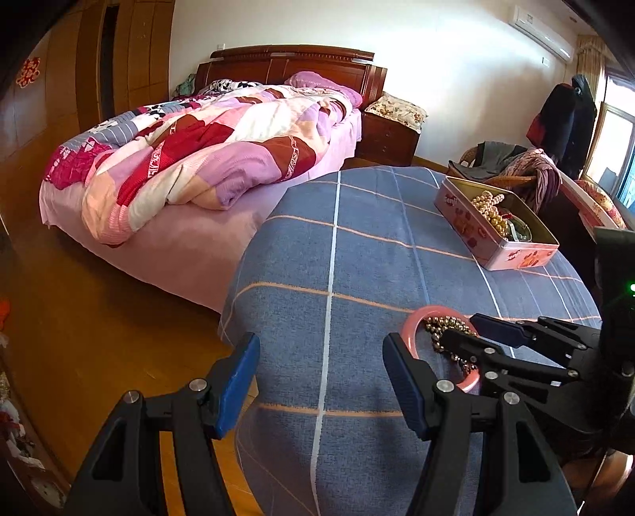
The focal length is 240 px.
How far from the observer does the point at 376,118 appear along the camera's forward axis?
1706 mm

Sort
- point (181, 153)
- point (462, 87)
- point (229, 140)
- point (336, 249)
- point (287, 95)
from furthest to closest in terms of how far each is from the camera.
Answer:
1. point (462, 87)
2. point (287, 95)
3. point (229, 140)
4. point (181, 153)
5. point (336, 249)

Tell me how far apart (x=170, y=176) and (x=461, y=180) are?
0.575 m

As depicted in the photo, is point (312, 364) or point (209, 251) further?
point (209, 251)

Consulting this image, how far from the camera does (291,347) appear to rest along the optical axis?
0.147 m

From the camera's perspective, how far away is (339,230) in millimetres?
240

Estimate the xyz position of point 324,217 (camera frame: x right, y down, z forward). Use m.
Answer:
(0.005, -0.058, 0.249)

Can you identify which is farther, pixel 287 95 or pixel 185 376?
pixel 287 95

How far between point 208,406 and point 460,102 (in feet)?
8.804

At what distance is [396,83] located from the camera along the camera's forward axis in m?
1.698

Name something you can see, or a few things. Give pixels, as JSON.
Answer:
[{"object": "bangle", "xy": [413, 325]}]

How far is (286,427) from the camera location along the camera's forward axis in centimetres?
11.3

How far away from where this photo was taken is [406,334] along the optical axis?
0.530 ft

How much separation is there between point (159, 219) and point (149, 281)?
0.341 metres

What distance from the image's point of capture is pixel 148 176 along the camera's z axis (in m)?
0.491

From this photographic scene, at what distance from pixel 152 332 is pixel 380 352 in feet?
2.922

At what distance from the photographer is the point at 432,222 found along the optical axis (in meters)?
0.295

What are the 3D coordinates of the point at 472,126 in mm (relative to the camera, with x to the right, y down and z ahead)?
(1507, -1462, 1744)
